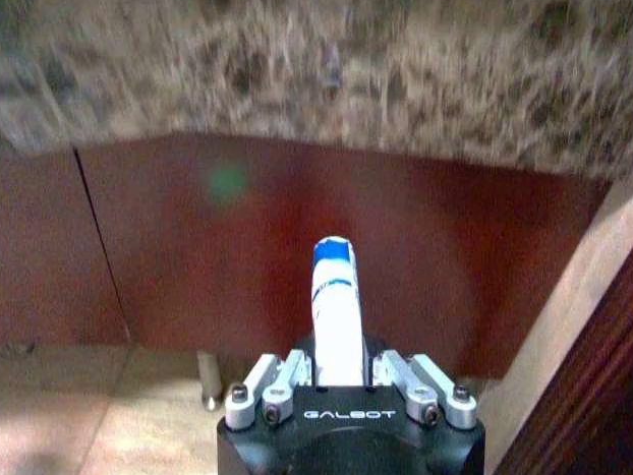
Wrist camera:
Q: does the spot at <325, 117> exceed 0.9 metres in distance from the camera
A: No.
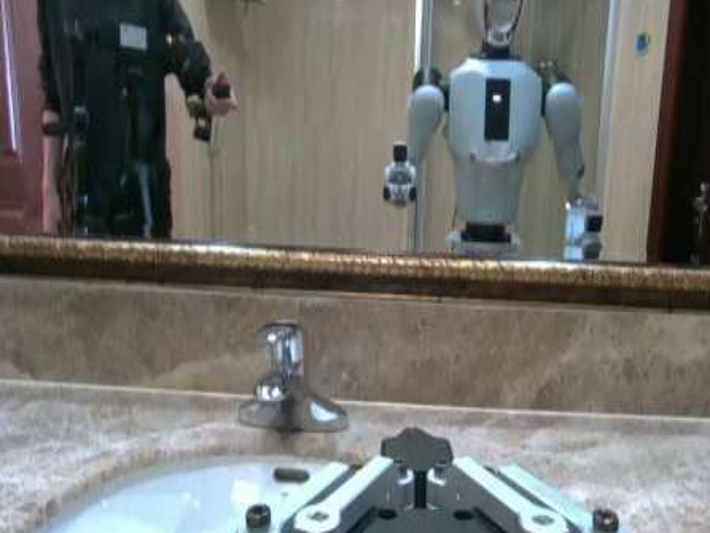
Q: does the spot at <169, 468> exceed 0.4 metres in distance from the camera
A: Yes.
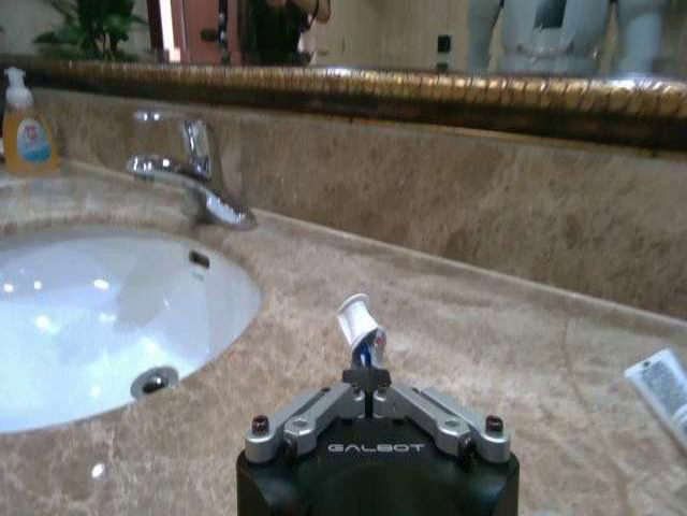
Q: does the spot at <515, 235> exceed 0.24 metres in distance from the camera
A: Yes.
